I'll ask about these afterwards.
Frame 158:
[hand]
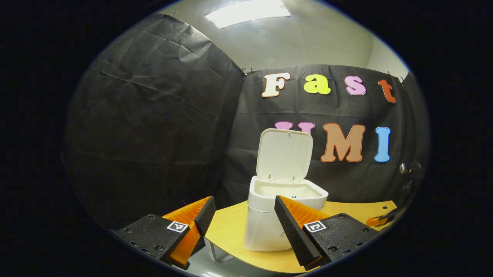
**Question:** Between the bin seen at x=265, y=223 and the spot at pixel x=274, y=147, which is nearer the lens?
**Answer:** the bin seen at x=265, y=223

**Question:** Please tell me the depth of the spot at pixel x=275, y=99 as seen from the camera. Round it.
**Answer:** 100 cm

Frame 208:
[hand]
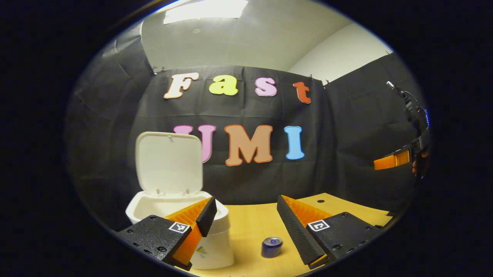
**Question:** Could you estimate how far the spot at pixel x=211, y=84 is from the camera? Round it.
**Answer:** 88 cm

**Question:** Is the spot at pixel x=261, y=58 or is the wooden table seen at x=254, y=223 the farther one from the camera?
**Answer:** the spot at pixel x=261, y=58

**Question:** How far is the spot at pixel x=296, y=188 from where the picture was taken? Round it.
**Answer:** 79 cm

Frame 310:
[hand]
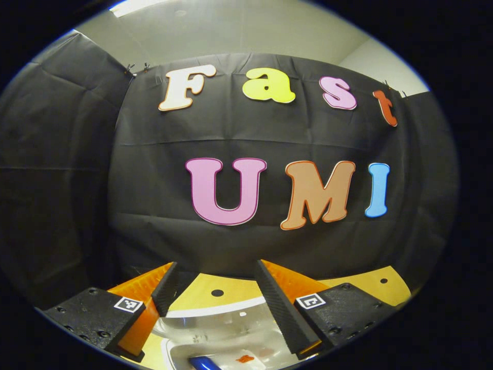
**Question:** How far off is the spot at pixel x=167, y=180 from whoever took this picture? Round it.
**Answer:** 61 cm

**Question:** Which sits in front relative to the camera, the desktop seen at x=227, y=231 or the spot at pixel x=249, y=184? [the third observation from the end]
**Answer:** the desktop seen at x=227, y=231

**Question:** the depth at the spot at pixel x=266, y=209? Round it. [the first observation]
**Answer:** 24 cm

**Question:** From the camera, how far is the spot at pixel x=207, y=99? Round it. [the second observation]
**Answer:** 84 cm

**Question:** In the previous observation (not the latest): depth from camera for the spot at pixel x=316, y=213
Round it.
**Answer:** 8 cm

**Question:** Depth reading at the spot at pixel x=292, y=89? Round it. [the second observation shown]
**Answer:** 95 cm

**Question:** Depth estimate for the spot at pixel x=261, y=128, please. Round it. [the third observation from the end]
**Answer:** 101 cm

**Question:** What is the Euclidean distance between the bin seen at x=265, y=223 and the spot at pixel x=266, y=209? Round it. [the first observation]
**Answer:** 6 cm

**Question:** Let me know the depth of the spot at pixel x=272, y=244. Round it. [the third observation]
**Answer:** 64 cm

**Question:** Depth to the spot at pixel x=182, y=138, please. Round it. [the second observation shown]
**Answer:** 30 cm

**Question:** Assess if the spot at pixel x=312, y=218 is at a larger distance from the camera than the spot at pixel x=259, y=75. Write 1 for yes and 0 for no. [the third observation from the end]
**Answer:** 0

